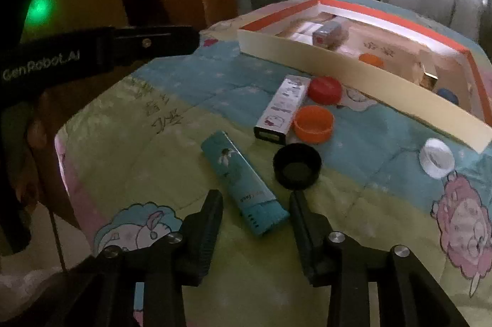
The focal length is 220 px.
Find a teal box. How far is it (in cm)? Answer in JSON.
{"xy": [262, 212], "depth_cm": 11.4}
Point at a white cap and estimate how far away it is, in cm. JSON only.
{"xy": [436, 158], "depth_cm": 12.3}
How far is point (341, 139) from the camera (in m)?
0.16
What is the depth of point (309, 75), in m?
0.22
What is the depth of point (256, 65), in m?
0.24
